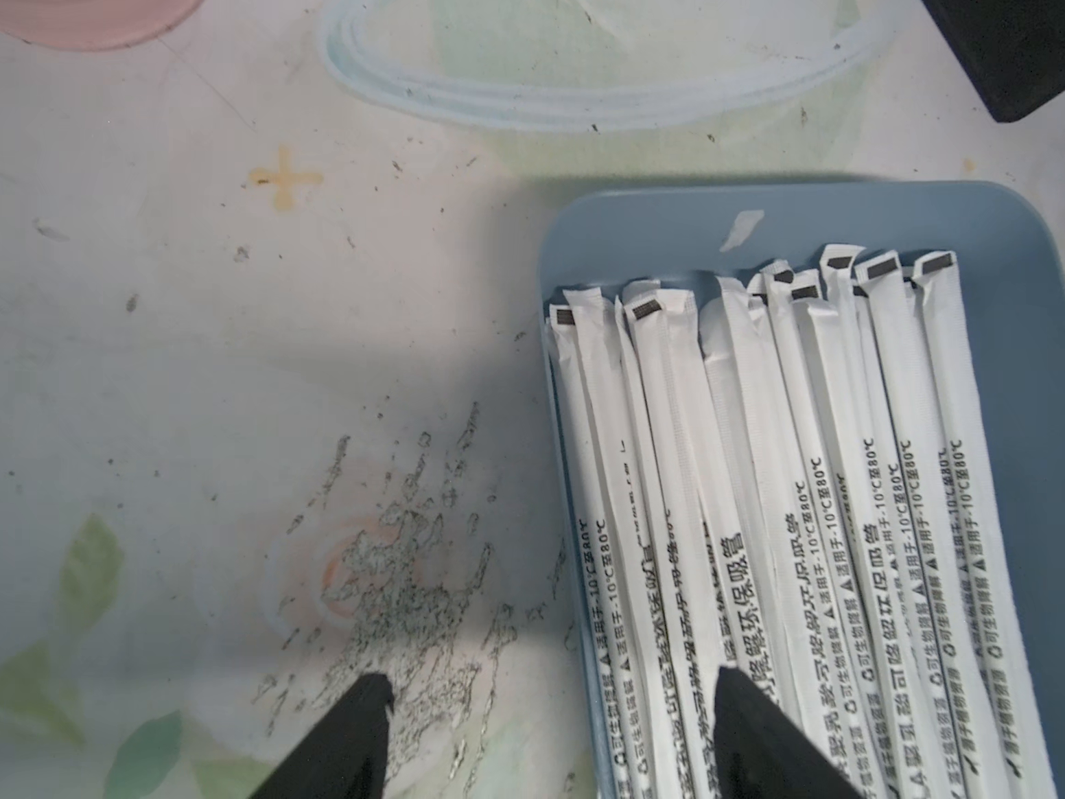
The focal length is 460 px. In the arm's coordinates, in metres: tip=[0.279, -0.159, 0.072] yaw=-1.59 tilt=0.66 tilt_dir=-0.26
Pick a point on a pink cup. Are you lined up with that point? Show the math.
Pink cup: pixel (58, 11)
Going straight down, the gripper lands at: (515, 607)
Offset right in the picture ≈ -0.148 m
Offset up in the picture ≈ 0.178 m
Picture right, in the arm's axes = (cos(yaw), sin(yaw)) = (cos(-1.59), sin(-1.59)) = (-0.019, -1.000)
Picture up, in the arm's axes = (-sin(yaw), cos(yaw)) = (1.000, -0.019)
Move = offset right × picture right + offset up × picture up = -0.148 × (-0.019, -1.000) + 0.178 × (1.000, -0.019) = (0.181, 0.145) m
Target = tip + move = (0.279, -0.159) + (0.181, 0.145) = (0.460, -0.014) m
Length of the move = √(0.181² + 0.145²) = 0.232 m
Lined up (within 0.02 m)? 0.232 ≥ 0.02, so no
